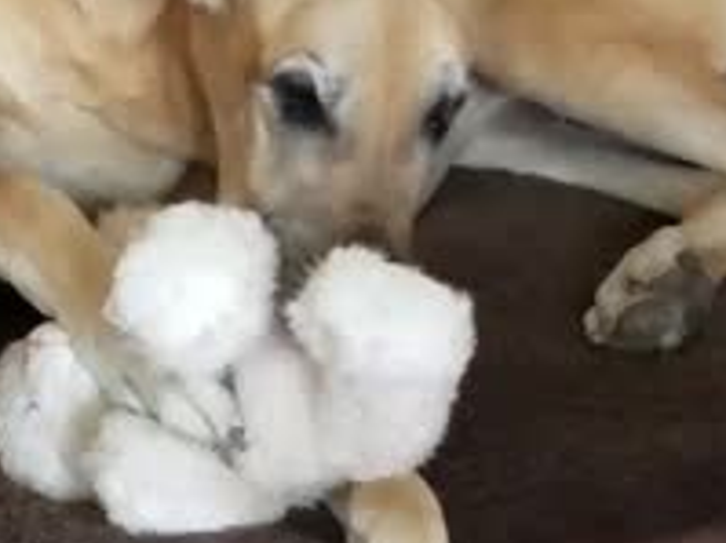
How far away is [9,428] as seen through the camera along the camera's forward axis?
203cm

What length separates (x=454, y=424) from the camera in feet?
7.06

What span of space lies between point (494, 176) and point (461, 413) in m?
0.44

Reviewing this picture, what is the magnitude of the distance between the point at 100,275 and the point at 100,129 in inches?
7.7

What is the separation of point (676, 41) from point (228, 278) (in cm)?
69

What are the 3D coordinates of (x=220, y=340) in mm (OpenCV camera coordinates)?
(-84, 41, 1876)

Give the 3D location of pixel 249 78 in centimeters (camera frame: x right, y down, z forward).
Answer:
(-7, -12, 206)

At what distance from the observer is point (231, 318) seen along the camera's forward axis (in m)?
1.87

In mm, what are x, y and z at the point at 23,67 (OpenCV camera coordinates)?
(-241, -145, 2265)

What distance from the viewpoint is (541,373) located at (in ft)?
7.36

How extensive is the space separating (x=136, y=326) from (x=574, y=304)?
565 mm

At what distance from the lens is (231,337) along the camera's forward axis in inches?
73.8

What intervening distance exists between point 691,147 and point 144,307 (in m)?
0.64

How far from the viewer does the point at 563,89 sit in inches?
94.6

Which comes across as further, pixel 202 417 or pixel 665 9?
pixel 665 9

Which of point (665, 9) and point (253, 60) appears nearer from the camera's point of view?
point (253, 60)

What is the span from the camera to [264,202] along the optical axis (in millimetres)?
2048

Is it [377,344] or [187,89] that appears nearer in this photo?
[377,344]

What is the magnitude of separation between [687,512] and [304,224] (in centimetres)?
31

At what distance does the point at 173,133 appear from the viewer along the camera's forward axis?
87.7 inches

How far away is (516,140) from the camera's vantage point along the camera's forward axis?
8.41 feet
